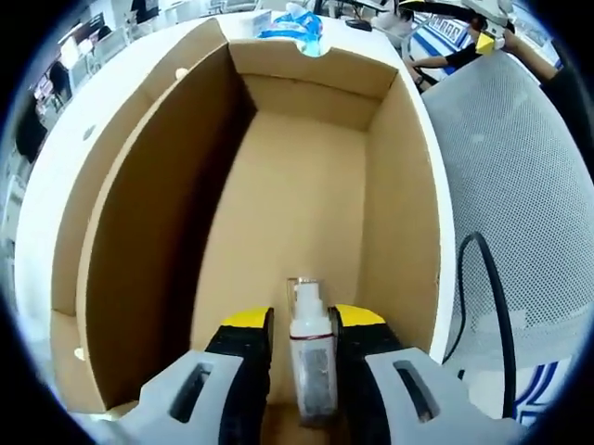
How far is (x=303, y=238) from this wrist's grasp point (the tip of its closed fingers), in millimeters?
47

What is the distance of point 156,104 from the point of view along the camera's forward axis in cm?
7.5

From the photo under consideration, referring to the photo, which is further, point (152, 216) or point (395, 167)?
point (395, 167)

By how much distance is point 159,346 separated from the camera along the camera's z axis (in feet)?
0.29

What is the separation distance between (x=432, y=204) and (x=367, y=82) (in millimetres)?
129

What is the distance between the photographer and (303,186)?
0.17 m

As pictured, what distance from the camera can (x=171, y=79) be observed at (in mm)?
138

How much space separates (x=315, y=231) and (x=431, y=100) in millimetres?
325

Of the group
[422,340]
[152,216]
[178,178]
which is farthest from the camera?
[178,178]

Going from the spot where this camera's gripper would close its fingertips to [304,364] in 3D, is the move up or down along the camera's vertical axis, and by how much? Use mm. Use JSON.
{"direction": "down", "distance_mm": 24}

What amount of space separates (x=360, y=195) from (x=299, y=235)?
0.223 ft

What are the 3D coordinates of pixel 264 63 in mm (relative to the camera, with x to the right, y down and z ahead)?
(-35, -138, 129)

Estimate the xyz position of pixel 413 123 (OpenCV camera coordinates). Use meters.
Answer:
(0.069, -0.061, 0.099)

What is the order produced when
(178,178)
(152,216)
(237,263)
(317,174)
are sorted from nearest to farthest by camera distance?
(152,216), (178,178), (237,263), (317,174)

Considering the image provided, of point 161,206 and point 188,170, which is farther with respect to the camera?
point 188,170

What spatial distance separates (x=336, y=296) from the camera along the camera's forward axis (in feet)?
0.47

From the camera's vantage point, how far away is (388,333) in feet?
0.24

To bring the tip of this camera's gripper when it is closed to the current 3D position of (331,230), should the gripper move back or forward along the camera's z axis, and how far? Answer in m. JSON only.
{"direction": "forward", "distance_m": 0.034}

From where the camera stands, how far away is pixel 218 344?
0.216ft

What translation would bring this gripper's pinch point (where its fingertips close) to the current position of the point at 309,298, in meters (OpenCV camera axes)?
(0.005, -0.006, -0.019)

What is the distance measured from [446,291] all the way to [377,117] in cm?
16.8

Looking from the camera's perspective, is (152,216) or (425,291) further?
(152,216)

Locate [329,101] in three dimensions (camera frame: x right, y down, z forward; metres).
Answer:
(0.024, -0.117, 0.167)

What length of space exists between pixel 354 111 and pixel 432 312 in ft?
0.61

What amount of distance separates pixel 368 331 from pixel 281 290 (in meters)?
0.08

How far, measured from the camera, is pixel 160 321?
9.6 centimetres

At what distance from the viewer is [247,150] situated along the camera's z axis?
0.561ft
